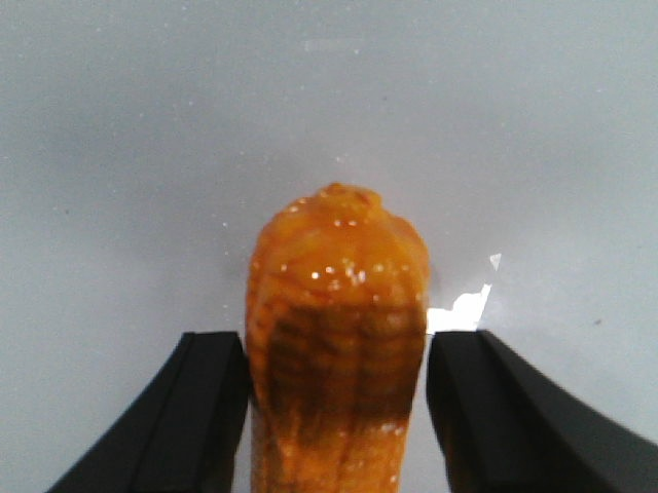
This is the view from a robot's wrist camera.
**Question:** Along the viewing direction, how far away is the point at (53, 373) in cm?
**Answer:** 16.3 centimetres

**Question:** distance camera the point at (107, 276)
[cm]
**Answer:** 15.1 centimetres

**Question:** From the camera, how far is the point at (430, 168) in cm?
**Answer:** 13.4 centimetres

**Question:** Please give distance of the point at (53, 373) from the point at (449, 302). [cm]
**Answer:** 12.6 centimetres

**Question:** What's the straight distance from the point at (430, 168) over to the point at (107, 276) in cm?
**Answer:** 9.9 centimetres

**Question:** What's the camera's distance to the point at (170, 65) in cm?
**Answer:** 13.2 centimetres

